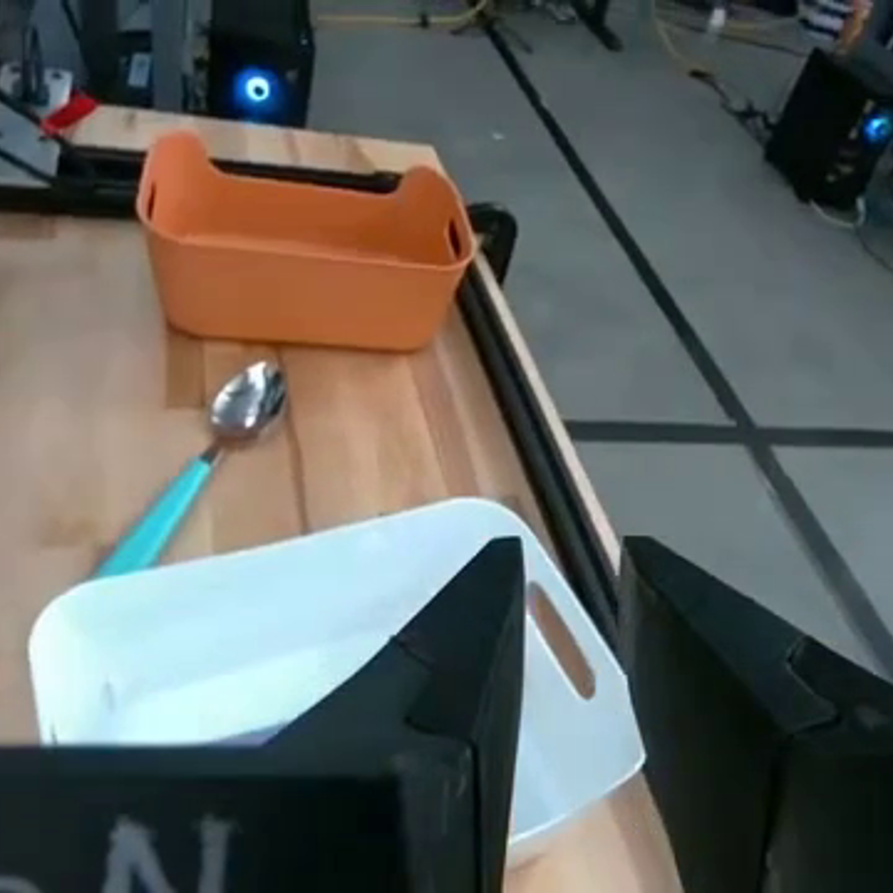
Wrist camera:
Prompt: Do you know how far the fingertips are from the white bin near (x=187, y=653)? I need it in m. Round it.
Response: 0.27m.

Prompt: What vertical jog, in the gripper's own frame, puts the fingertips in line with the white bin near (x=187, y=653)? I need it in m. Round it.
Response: Down 0.14m.

